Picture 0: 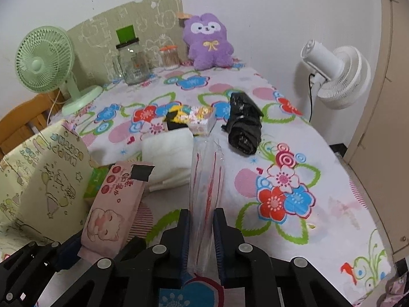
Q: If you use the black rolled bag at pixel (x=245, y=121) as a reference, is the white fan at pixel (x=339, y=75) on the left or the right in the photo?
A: Right
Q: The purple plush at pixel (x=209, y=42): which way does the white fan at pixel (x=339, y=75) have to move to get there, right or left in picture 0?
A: Left
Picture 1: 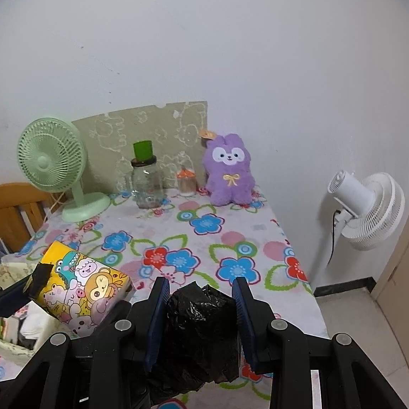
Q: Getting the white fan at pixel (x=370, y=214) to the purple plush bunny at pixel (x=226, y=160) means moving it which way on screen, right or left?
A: Left
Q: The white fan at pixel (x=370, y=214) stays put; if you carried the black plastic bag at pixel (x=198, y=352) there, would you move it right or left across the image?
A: Right
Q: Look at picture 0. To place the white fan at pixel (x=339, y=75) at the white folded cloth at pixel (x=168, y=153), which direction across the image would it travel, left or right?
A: Left
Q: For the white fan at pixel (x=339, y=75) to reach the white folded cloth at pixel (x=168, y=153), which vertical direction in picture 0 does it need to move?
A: Down
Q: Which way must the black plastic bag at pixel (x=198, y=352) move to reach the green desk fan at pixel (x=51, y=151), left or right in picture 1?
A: Left
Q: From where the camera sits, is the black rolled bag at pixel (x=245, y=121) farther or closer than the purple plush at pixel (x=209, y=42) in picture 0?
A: Closer
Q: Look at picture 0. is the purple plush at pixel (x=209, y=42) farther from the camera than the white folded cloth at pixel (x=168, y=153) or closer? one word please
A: Farther
